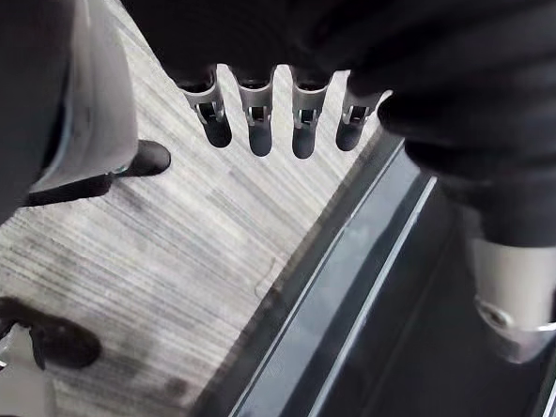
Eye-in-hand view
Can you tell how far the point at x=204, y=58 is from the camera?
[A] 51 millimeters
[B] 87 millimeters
B
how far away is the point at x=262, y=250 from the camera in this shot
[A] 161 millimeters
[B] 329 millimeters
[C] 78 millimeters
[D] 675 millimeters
D
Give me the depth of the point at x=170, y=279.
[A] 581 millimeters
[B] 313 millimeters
A
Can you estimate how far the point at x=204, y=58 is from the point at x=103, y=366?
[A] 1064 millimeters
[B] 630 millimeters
B
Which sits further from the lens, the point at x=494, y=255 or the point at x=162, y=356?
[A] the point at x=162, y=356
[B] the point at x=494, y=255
A
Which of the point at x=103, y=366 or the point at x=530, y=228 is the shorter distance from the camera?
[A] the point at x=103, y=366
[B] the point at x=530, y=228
B
